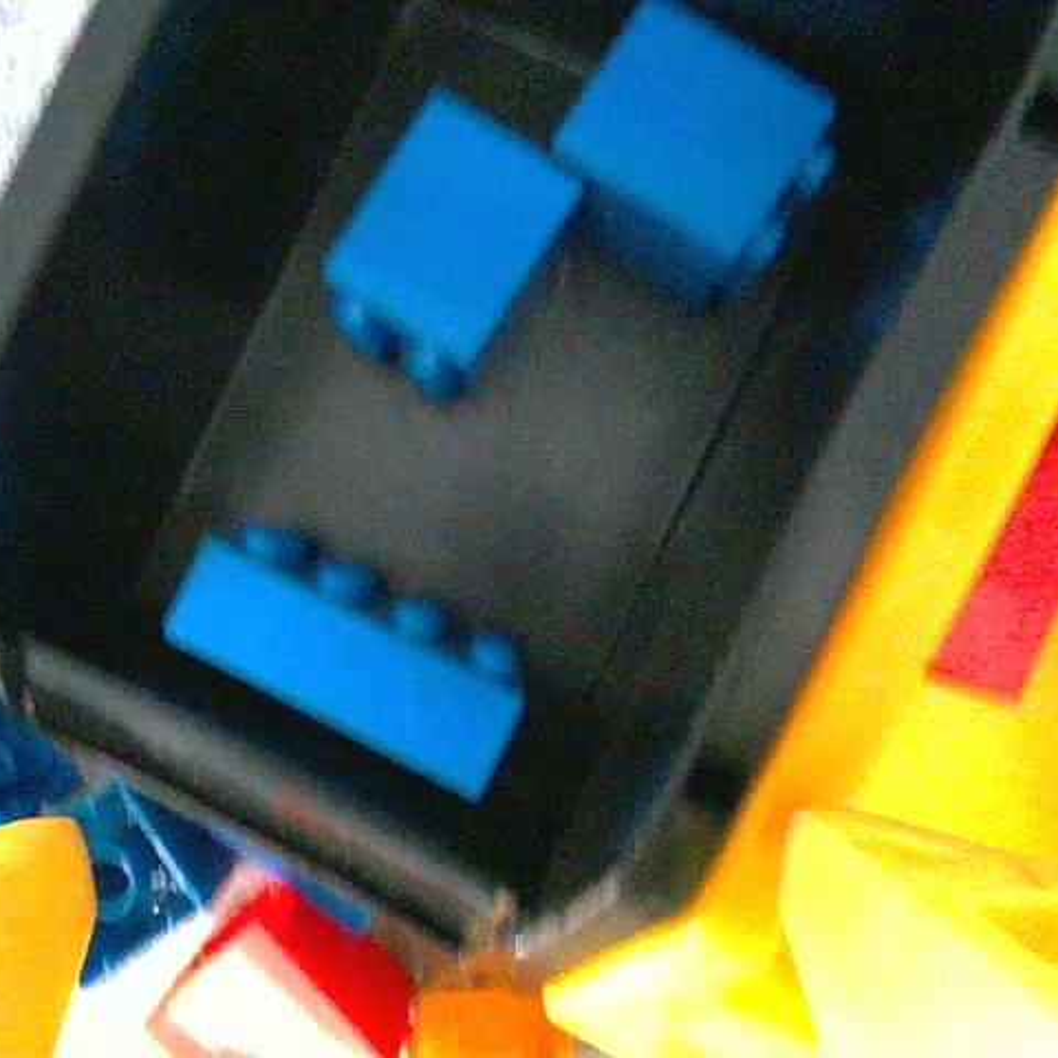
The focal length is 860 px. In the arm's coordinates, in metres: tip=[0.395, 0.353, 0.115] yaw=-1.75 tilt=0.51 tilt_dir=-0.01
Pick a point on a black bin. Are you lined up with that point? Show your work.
Black bin: at (25, 329)
Going straight down, the gripper lands at: (465, 751)
Gap right in the image ≈ -0.056 m
Gap up in the image ≈ 0.065 m
Image right, in the arm's axes = (cos(yaw), sin(yaw)) = (cos(-1.75), sin(-1.75)) = (-0.178, -0.984)
Image up, in the arm's axes = (-sin(yaw), cos(yaw)) = (0.984, -0.178)
Move = gap right × image right + gap up × image up = -0.056 × (-0.178, -0.984) + 0.065 × (0.984, -0.178) = (0.074, 0.044) m
New position = tip + move = (0.395, 0.353) + (0.074, 0.044) = (0.469, 0.397) m
Length of the move = √(0.074² + 0.044²) = 0.086 m
Lined up (within 0.02 m)? 0.086 ≥ 0.02, so no
